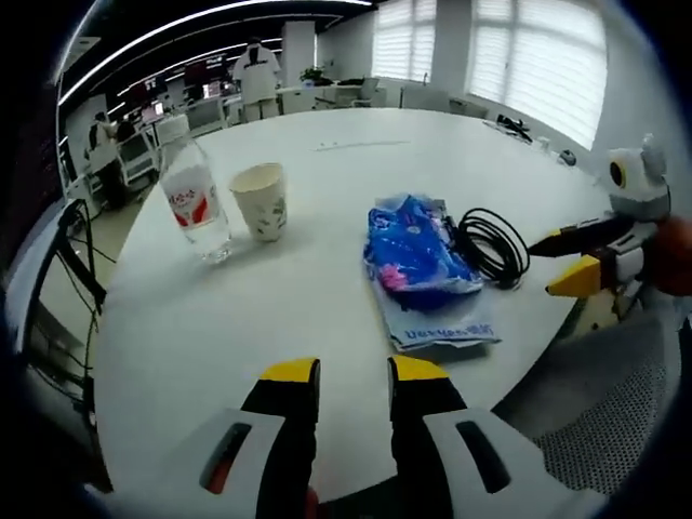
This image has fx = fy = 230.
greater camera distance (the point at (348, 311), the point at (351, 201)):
the point at (351, 201)
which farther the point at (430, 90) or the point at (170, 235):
the point at (430, 90)
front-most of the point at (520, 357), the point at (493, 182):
the point at (520, 357)
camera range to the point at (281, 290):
23 cm
